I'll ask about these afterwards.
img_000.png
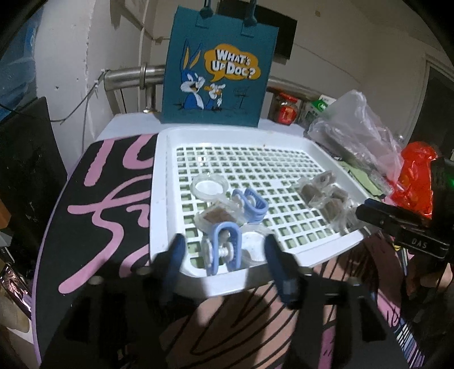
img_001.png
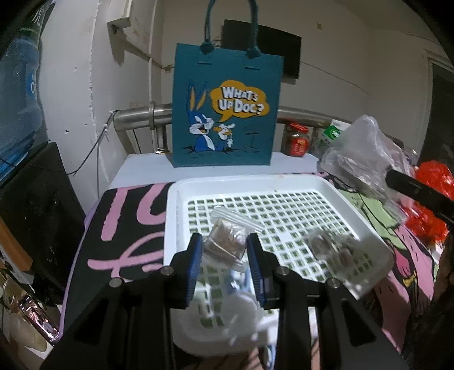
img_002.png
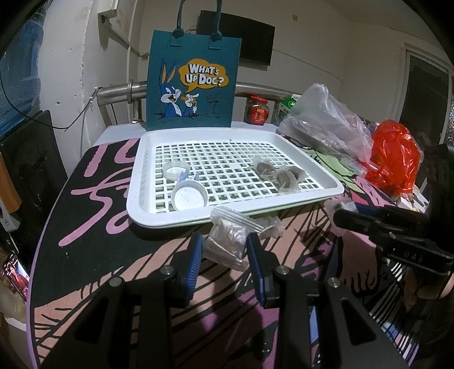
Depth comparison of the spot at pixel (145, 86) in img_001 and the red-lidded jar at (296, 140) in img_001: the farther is the spot at pixel (145, 86) in img_001.
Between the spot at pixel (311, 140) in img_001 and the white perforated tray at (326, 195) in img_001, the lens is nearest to the white perforated tray at (326, 195) in img_001.
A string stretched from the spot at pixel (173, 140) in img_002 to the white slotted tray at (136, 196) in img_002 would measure 21 centimeters.
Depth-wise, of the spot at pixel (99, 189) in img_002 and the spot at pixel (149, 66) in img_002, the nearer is the spot at pixel (99, 189) in img_002.
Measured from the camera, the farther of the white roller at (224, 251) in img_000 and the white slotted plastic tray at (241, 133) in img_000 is the white slotted plastic tray.
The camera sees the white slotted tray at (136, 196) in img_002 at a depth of 17 centimeters.
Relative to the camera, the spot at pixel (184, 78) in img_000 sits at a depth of 33 centimeters.
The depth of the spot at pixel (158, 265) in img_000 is 8 centimeters.
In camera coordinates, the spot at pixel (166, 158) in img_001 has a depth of 45 centimeters.
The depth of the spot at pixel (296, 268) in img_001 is 19 centimeters.
